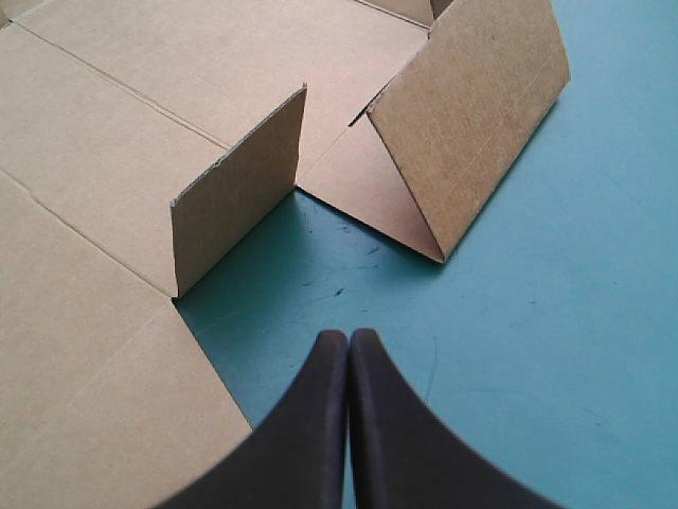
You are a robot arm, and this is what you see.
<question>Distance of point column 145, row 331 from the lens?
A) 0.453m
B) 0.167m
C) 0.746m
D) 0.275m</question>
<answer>D)</answer>
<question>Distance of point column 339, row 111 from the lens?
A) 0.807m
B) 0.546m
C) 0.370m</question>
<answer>C)</answer>
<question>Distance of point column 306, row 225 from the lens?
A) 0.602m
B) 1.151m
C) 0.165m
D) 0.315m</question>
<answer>D)</answer>
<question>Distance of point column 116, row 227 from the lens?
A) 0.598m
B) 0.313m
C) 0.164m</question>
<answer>B)</answer>
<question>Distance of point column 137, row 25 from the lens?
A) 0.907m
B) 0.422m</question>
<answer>B)</answer>
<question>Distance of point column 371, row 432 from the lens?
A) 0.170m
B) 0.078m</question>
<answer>B)</answer>
